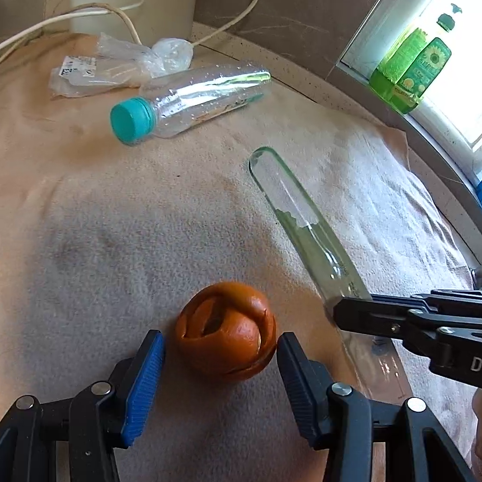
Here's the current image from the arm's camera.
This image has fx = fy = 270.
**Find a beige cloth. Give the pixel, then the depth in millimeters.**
1,239, 118 mm

